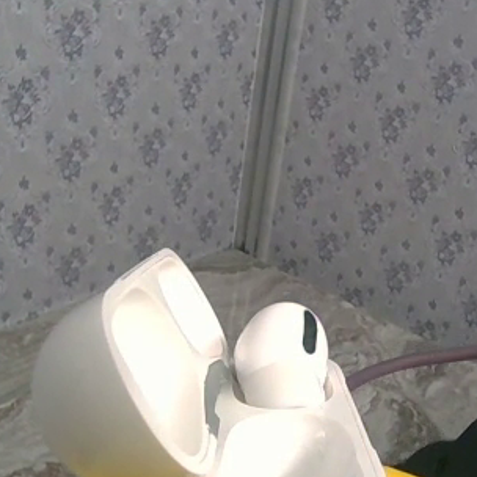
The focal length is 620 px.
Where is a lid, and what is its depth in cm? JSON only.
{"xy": [123, 366], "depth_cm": 5.6}
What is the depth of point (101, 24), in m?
0.638
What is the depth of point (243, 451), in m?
0.071
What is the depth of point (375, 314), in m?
0.879
